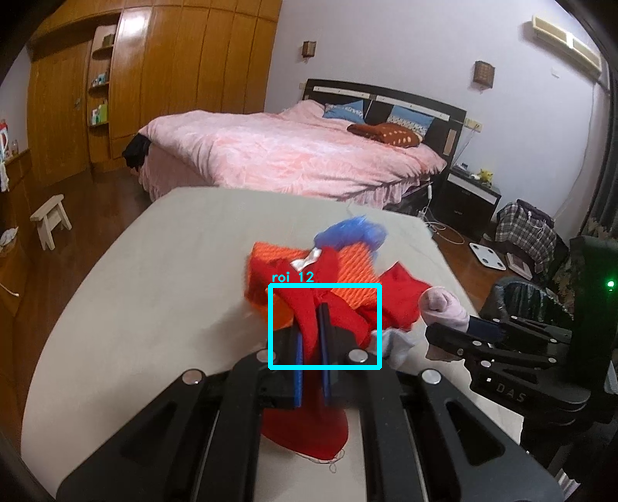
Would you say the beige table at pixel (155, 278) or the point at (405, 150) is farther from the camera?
The point at (405, 150).
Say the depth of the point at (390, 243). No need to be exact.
Looks like 16 inches.
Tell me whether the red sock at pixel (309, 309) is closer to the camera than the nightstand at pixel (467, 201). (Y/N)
Y.
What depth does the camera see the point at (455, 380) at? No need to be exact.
Approximately 8 inches.
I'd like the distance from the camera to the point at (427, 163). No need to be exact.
Roughly 57 inches.
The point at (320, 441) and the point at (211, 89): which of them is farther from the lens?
The more distant is the point at (211, 89).
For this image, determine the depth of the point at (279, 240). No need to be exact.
Close to 14 inches.
